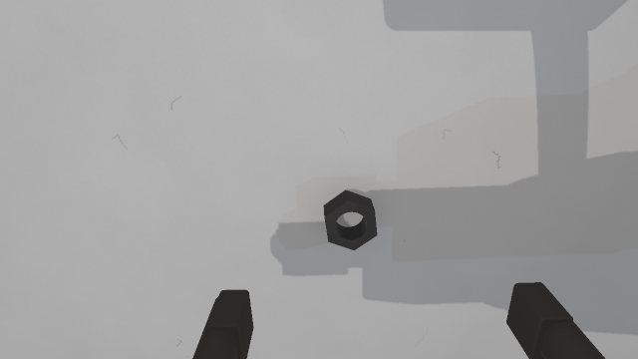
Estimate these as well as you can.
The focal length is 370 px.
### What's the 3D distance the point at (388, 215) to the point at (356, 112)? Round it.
~5 cm

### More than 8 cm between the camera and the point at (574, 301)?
yes

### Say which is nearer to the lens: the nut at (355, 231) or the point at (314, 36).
the point at (314, 36)

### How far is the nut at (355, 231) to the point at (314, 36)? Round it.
~8 cm

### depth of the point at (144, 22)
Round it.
~12 cm

